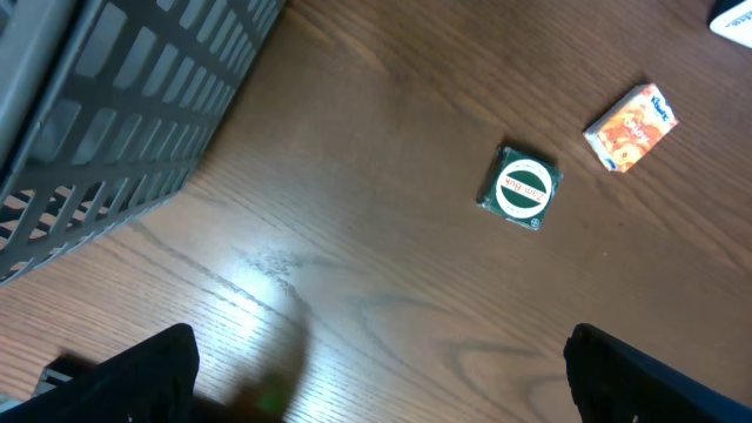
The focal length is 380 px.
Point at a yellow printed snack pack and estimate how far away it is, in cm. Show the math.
Pixel: (638, 122)
Edge pixels: (600, 156), (664, 100)
Size in pixels = sqrt((664 - 600)**2 + (156 - 100)**2) = 85 px
Real size ~ 7.9 cm
Distance = focal length * real size / size in pixels = 380 * 7.9 / 85 = 35.3 cm
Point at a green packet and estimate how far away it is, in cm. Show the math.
Pixel: (518, 193)
Edge pixels: (491, 176), (551, 202)
Size in pixels = sqrt((551 - 491)**2 + (202 - 176)**2) = 65 px
Real size ~ 6.3 cm
Distance = focal length * real size / size in pixels = 380 * 6.3 / 65 = 36.8 cm
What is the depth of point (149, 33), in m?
0.156
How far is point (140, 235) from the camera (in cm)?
36.3
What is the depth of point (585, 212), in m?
0.401
